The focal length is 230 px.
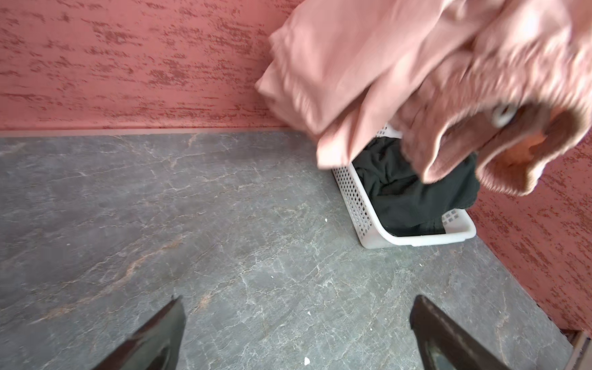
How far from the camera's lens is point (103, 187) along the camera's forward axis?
39.2 cm

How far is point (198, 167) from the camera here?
481 millimetres

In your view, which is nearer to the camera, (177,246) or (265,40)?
(177,246)

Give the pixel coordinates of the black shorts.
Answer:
(411, 191)

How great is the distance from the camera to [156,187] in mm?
423

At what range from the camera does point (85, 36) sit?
0.36 meters

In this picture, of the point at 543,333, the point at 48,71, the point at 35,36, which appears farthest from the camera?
the point at 543,333

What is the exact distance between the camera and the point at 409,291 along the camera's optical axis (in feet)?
1.53

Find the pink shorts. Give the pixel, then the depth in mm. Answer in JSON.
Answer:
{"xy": [398, 48], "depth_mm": 209}

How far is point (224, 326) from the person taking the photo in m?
0.33

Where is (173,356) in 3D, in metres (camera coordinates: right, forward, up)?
(-0.046, 0.088, -0.060)

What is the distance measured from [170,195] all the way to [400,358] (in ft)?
1.56

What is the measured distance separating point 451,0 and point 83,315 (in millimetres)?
500

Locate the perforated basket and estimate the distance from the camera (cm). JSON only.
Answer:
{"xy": [358, 202], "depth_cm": 46.9}

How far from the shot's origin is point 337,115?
0.26m

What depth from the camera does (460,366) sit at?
6.9cm

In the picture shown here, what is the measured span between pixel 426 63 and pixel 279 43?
0.597ft

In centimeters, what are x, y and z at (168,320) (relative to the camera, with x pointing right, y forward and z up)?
(-4.7, 8.5, -4.6)

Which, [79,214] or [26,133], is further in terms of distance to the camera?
[26,133]

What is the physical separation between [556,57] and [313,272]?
385 mm
